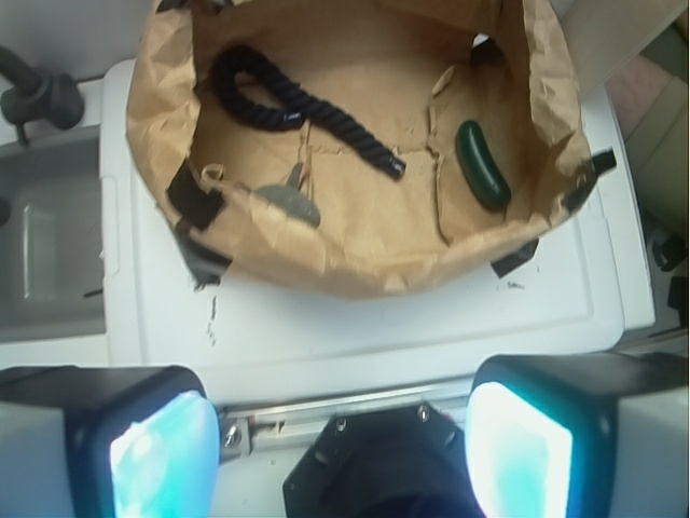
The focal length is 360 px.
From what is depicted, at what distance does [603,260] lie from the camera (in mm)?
276

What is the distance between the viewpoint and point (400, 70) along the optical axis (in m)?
0.292

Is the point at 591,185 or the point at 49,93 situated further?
the point at 49,93

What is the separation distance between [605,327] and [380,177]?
8.56 inches

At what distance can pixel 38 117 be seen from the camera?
0.916 feet

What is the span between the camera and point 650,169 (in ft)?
1.262

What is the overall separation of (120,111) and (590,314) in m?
0.422

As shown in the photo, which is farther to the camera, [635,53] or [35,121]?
[35,121]

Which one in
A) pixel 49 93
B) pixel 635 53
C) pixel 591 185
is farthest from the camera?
pixel 49 93

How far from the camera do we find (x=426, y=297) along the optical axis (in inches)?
10.75

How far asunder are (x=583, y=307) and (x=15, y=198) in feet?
1.792

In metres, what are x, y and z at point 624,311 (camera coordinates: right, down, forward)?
(0.243, 0.038, 0.273)

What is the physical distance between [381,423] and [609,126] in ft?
1.046

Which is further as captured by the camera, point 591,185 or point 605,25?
point 605,25

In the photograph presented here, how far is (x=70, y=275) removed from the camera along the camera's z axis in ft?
1.150

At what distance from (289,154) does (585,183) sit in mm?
203

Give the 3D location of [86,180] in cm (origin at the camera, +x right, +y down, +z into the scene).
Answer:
(-24.7, -8.6, 35.0)

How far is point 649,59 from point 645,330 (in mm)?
295

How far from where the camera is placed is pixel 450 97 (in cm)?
28.6

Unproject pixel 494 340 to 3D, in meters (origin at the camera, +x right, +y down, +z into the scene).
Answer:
(0.128, 0.058, 0.269)

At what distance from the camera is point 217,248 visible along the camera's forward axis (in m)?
0.175

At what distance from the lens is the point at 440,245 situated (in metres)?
0.278

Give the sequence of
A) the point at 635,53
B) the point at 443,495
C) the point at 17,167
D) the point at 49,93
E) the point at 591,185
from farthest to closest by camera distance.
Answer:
1. the point at 17,167
2. the point at 49,93
3. the point at 635,53
4. the point at 443,495
5. the point at 591,185
